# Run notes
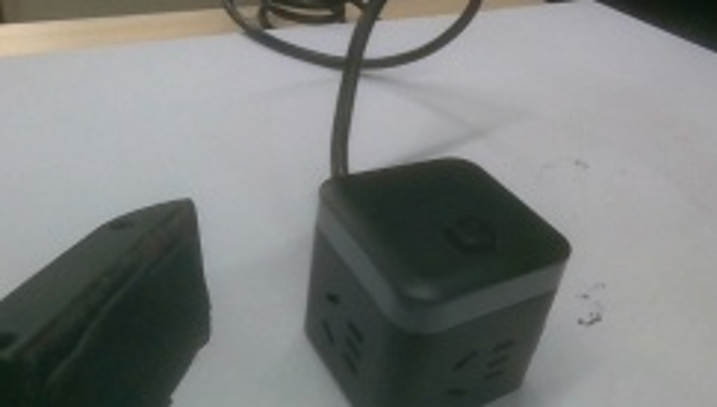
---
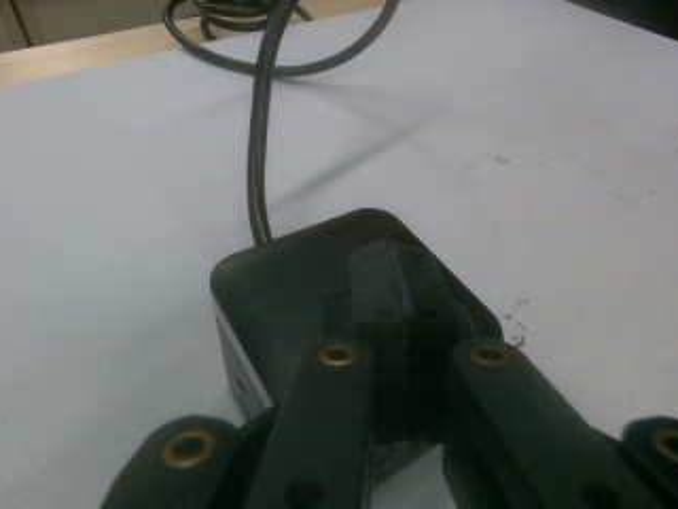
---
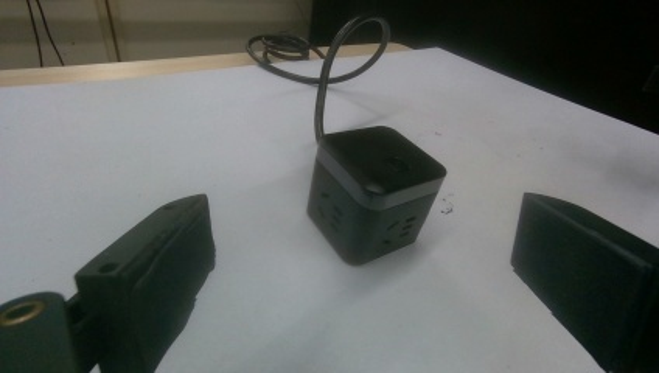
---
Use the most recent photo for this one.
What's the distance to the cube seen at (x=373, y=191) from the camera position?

16.7cm.

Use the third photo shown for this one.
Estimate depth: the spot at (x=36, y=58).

112.2cm.

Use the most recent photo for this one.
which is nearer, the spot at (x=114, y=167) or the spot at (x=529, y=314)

The spot at (x=529, y=314).

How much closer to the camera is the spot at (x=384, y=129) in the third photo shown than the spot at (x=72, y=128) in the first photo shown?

9.0cm.

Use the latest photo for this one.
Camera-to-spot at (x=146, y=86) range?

32.9cm.

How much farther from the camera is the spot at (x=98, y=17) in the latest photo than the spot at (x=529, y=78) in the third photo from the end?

74.6cm.

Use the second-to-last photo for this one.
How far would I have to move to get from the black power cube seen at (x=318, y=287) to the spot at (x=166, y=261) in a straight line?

10.4cm.

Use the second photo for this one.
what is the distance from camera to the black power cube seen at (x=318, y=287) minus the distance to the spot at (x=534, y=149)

-16.5cm.

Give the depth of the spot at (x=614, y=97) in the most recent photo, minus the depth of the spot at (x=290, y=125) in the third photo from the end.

33.8cm.

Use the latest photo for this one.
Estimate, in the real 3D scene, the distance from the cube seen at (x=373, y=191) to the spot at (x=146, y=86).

27.8cm.

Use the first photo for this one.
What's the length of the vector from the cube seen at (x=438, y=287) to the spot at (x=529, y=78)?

31.9cm.

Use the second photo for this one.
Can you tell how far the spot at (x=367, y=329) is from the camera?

8.1cm.

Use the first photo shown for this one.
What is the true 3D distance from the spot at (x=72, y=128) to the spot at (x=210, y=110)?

6.5cm.

